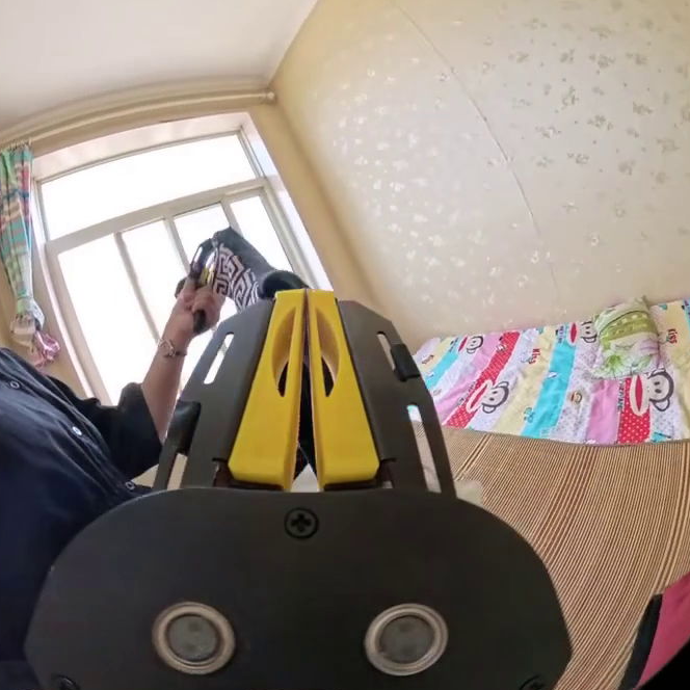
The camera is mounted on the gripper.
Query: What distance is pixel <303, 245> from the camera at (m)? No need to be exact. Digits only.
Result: 2.2
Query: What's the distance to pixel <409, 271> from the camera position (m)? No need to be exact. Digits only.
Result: 2.0
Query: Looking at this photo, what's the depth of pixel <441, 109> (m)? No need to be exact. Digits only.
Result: 1.2
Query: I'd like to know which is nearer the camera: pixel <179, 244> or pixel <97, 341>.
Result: pixel <97, 341>
